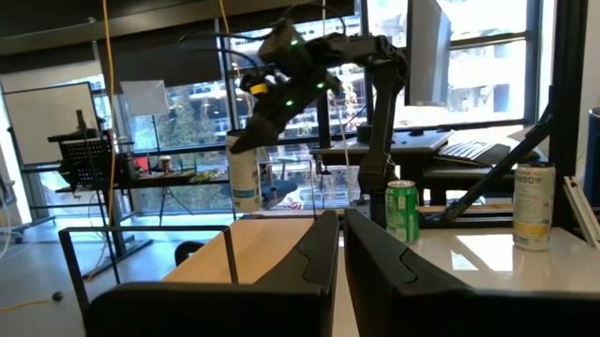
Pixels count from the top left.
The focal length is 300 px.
To push the green can located at column 400, row 192 toward the slim can located at column 536, row 173, should I put my hand on the left or right side of the green can located at column 400, row 192, as seen from the camera?

left

If a robot that mixes up left and right were told to grab the one on the right in this view, which of the slim can located at column 536, row 173 or the green can located at column 400, row 192 would it grab?

the green can

The whiteboard located at column 40, row 108 would fall on which page of a book spread, left or right, if the image is printed as-is?

left

